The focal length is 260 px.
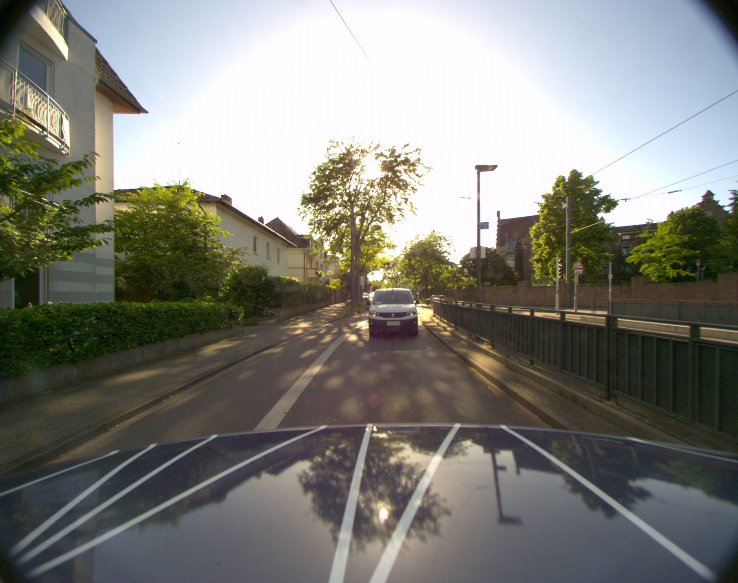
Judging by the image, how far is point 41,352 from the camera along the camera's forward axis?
3669mm

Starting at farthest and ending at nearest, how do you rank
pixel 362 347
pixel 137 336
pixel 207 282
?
pixel 207 282 → pixel 362 347 → pixel 137 336

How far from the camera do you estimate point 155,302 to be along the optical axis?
13.8 metres

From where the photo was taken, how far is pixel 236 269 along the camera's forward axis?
609 inches

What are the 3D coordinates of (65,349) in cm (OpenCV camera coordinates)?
(-469, 85, 399)

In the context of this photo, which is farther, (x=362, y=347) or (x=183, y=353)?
(x=362, y=347)

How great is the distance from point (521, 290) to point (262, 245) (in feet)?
87.8

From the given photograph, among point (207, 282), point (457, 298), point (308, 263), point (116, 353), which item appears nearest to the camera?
point (116, 353)

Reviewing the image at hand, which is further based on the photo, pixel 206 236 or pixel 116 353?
pixel 206 236

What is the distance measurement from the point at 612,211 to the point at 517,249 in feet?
83.0

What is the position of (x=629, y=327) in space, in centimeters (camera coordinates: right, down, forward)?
(1173, 150, 1172)

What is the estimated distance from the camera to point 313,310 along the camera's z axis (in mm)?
20782

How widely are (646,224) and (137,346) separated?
10682 cm

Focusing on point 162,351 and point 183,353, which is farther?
point 183,353

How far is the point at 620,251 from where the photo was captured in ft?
212

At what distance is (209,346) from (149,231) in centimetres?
1009

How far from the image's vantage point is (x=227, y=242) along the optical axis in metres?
17.4

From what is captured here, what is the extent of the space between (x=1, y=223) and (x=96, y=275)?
5.48m

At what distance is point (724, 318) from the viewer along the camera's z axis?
399 inches

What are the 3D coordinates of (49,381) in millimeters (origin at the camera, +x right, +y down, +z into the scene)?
(-4753, 1292, 3839)

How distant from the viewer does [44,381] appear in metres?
3.78

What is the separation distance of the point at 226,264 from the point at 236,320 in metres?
7.02

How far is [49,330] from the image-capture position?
12.4 ft
